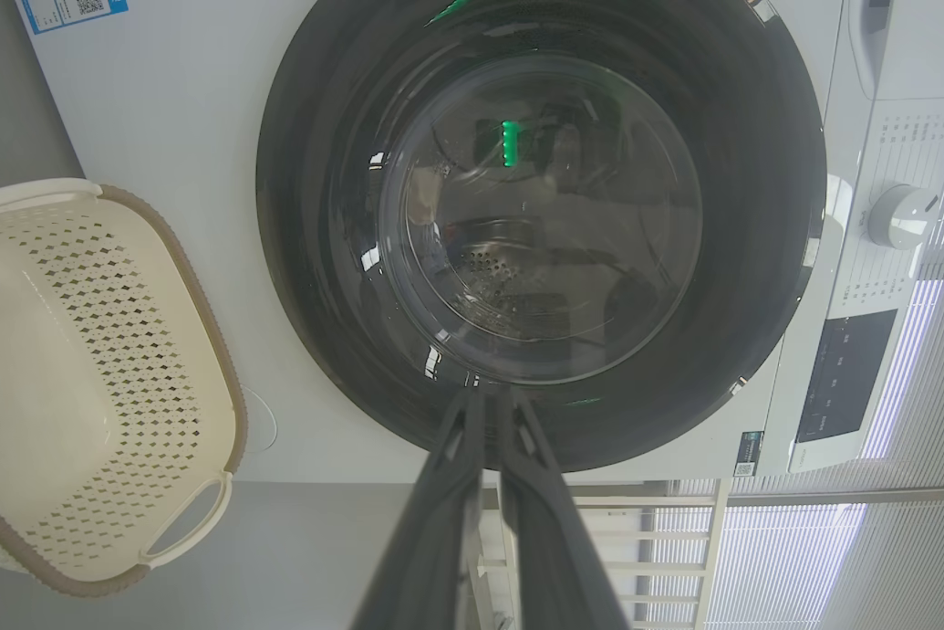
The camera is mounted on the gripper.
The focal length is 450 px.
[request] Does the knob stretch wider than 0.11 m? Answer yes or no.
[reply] no
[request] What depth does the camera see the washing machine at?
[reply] 0.401 m
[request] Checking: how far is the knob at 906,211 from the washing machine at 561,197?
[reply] 0.297 m
